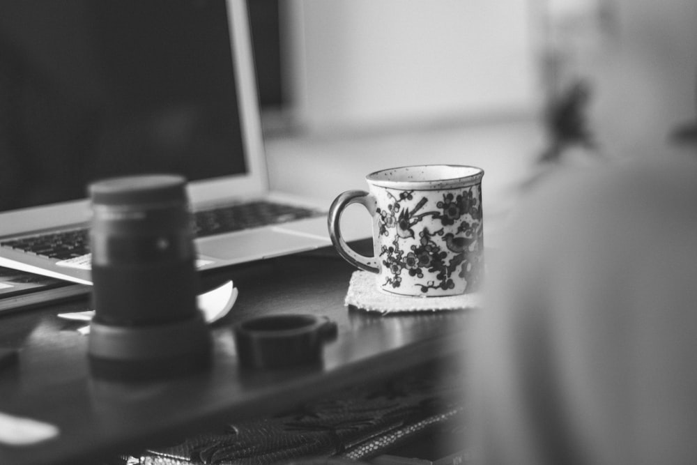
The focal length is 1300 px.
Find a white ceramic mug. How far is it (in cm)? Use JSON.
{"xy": [419, 229], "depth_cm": 97.3}
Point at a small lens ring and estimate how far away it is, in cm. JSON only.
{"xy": [282, 340], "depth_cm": 83.6}
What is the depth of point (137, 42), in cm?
130.7
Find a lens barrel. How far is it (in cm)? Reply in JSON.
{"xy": [144, 278], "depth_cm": 83.5}
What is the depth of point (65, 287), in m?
1.05
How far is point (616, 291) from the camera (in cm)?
57.4
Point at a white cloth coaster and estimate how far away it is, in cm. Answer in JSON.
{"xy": [400, 303], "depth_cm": 96.2}
